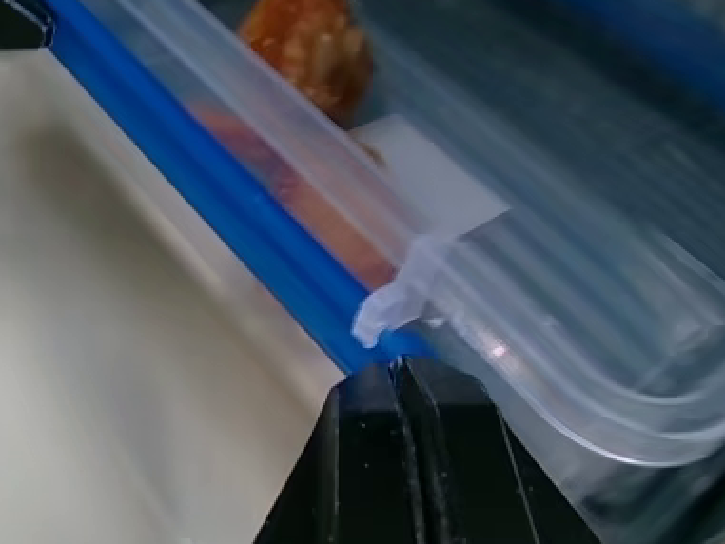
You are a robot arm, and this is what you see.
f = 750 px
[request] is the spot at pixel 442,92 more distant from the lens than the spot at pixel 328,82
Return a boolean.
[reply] true
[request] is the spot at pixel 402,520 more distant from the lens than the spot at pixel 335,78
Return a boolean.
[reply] false
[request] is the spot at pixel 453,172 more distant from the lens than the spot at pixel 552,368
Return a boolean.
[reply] true
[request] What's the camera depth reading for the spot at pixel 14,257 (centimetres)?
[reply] The distance between the lens and the spot at pixel 14,257 is 21 centimetres.
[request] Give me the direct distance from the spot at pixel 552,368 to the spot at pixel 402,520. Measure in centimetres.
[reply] The spot at pixel 552,368 and the spot at pixel 402,520 sit about 5 centimetres from each other.
